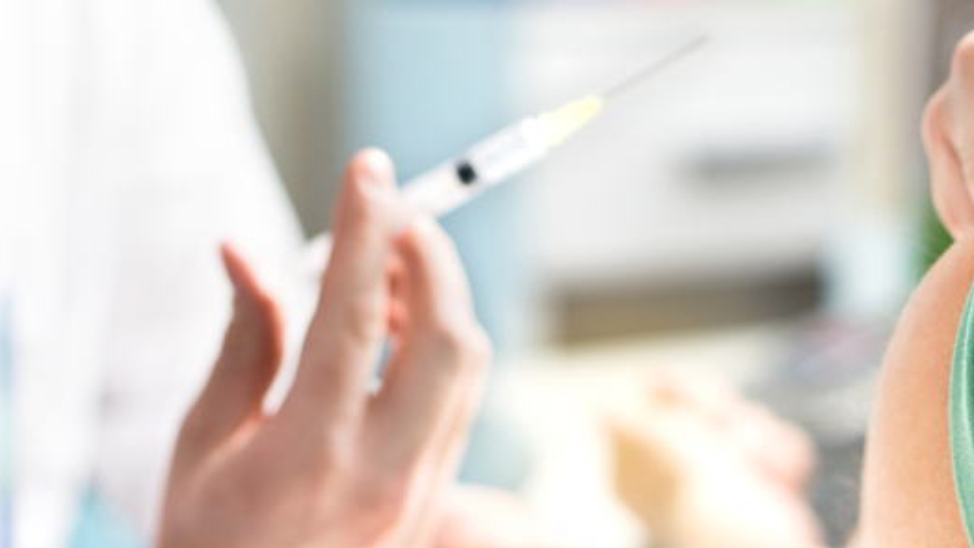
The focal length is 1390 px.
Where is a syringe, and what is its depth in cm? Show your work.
Location: (499, 158)
Edge pixels: (302, 266), (707, 39)
Apparent size = sqrt((707 - 302)**2 + (266 - 39)**2) = 464 px
True size ~ 12.6 cm
Depth = focal length * true size / apparent size = 1390 * 12.6 / 464 = 37.7 cm
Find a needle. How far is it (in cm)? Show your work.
Location: (657, 67)
Edge pixels: (603, 99), (707, 38)
Apparent size = sqrt((707 - 603)**2 + (99 - 38)**2) = 121 px
True size ~ 3.2 cm
Depth = focal length * true size / apparent size = 1390 * 3.2 / 121 = 36.8 cm
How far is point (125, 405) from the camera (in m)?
0.486
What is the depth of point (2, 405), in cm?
42.8
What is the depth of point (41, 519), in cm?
45.0
